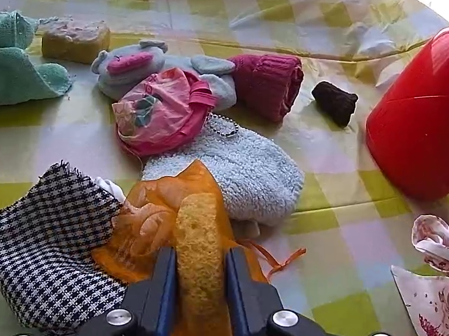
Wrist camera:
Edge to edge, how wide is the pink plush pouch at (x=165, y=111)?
roughly 73 mm
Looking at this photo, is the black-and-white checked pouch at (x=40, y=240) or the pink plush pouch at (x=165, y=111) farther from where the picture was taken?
the pink plush pouch
